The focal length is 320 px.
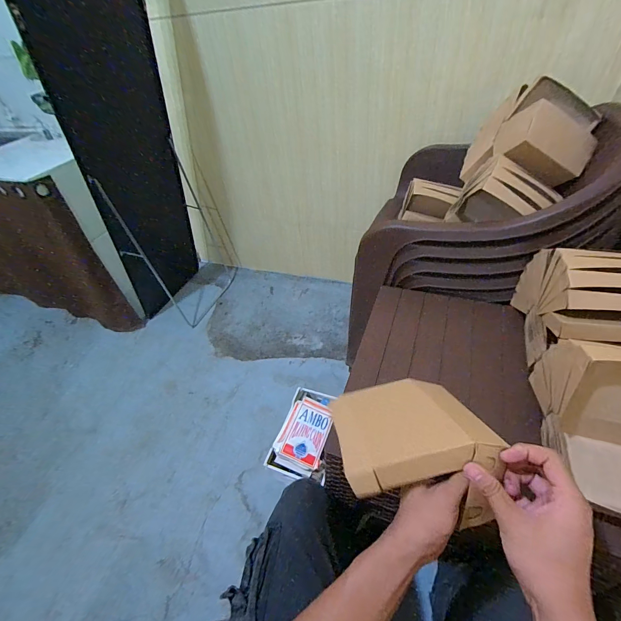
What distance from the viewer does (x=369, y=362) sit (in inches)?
25.62

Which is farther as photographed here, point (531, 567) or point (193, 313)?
point (193, 313)

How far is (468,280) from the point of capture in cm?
76.4

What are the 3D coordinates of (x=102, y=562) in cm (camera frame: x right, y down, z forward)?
(-62.8, 76.2, 96.7)

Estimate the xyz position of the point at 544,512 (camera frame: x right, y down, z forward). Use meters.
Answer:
(0.212, 0.183, 0.290)

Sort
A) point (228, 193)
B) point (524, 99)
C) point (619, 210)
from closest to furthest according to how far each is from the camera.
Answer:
point (619, 210) → point (524, 99) → point (228, 193)

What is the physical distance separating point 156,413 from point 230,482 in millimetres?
435

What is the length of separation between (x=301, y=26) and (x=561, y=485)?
4.617ft

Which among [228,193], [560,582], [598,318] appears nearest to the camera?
[560,582]

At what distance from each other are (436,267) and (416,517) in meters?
0.586

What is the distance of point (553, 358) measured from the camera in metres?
0.506

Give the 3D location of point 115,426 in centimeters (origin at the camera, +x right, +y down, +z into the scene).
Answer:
(-74.8, 44.7, 123.0)

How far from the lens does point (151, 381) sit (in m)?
1.351

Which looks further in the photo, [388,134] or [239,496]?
[388,134]

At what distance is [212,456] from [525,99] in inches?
54.72

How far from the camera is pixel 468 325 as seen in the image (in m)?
0.710

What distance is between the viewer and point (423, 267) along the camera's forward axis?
2.605 ft

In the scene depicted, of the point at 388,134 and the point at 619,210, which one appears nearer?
the point at 619,210

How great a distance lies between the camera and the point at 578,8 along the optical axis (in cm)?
85.7

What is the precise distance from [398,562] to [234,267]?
179.4cm

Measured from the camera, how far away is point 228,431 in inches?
46.95

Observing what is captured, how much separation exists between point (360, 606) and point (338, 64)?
4.672 ft

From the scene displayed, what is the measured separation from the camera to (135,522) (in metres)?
1.024
